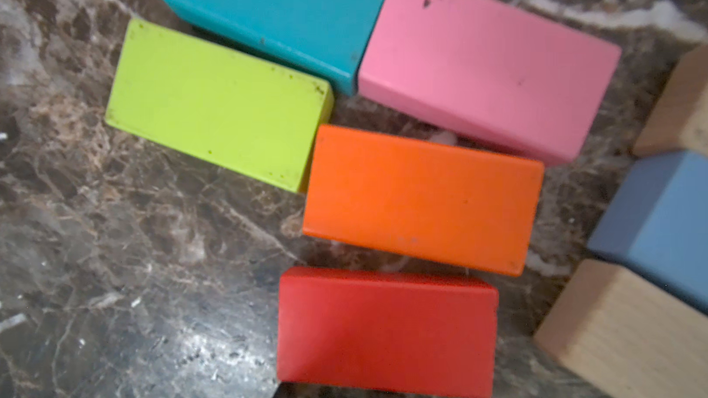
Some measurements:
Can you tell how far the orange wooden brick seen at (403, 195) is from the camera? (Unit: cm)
About 7.9 cm
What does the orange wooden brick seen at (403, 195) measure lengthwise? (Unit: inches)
About 2.3 in
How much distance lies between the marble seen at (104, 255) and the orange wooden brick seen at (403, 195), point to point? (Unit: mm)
About 105 mm
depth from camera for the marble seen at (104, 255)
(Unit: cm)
About 10.4 cm
